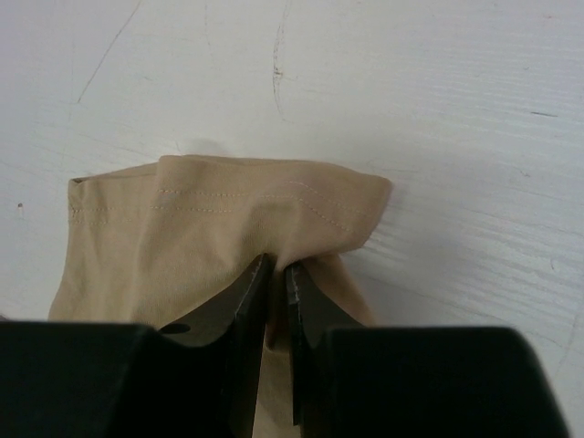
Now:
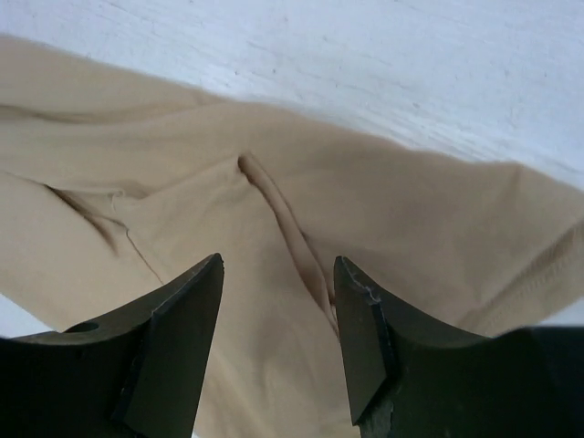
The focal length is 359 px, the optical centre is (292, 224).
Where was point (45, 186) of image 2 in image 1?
out of view
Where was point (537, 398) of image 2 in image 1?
on the gripper
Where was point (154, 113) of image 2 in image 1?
out of view
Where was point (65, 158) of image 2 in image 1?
out of view
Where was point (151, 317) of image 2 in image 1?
on the gripper
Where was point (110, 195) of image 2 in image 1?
out of view
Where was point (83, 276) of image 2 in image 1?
out of view
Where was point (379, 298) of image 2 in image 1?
on the gripper
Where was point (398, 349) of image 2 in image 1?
on the gripper
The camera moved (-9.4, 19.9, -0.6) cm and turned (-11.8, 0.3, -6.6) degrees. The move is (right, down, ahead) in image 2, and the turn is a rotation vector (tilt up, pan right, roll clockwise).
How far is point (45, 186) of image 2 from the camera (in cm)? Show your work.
Match in image 1: out of view, so can't triangulate
Depth by eye ≈ 28.4 cm
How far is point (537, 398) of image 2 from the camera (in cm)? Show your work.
Match in image 1: it moves with the camera, so can't triangulate
Depth by eye ≈ 3.5 cm
